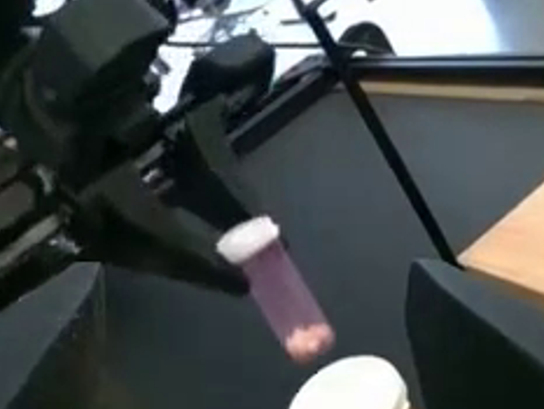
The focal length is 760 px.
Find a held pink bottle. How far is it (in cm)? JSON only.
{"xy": [281, 293], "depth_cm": 31.2}
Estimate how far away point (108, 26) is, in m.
0.309
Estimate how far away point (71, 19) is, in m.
0.309
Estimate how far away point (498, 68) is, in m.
0.582
